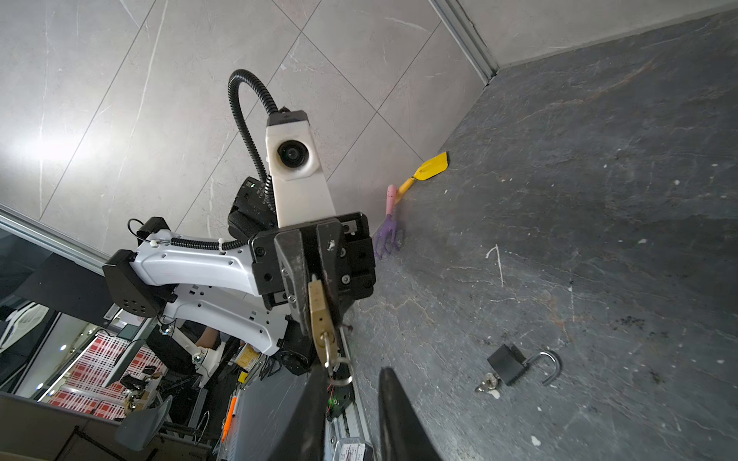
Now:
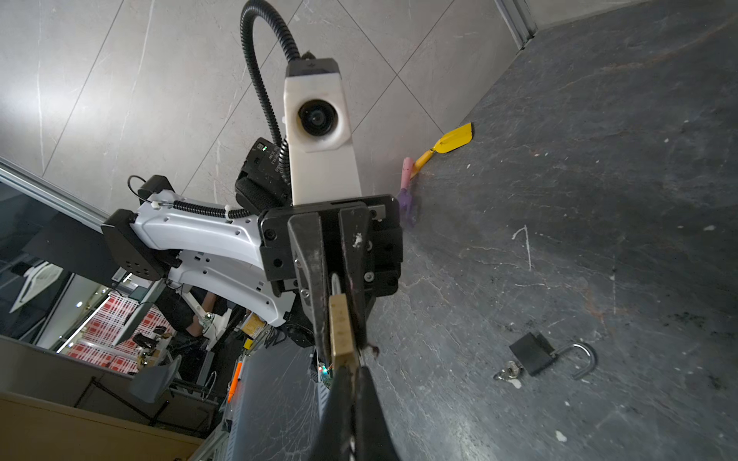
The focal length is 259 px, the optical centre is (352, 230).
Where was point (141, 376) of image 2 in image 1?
[128, 422]
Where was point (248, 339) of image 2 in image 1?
[242, 372]
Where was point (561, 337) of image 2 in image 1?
[531, 347]
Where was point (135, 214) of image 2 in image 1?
[135, 253]
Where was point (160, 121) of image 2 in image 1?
[156, 162]
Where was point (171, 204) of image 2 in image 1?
[168, 241]
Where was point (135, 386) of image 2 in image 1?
[122, 433]
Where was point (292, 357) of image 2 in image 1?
[287, 386]
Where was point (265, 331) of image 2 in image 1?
[259, 363]
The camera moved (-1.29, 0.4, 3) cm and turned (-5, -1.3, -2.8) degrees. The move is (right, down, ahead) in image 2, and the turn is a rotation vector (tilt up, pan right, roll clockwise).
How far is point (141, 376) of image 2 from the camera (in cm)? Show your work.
Match in image 1: (128, 422)
Lens distortion: small, but non-square pixels can throw off triangulation
Depth by eye ≈ 227.8 cm
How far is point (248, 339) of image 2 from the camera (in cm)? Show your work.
Match in image 1: (242, 372)
Lens distortion: small, but non-square pixels can throw off triangulation
Depth by eye ≈ 95.1 cm
